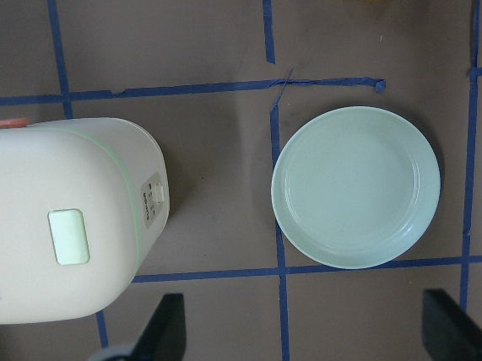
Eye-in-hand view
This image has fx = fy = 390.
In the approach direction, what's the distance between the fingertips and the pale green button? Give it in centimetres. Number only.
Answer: 13.9
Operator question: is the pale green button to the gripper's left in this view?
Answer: Yes.
